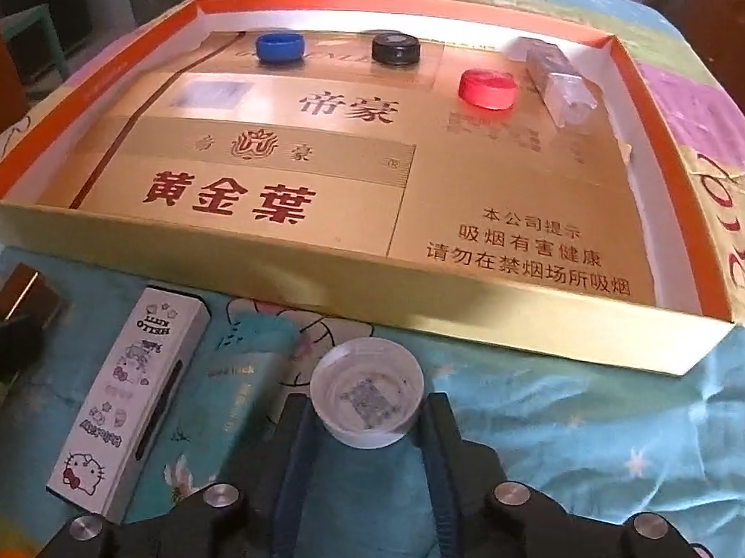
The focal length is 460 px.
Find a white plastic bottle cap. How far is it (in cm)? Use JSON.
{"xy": [369, 385], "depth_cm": 12.3}
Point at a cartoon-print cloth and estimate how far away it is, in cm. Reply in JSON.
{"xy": [612, 429], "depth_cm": 12.0}
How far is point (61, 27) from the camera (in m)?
1.83
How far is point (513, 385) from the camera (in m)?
0.13
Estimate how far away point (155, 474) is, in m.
0.11
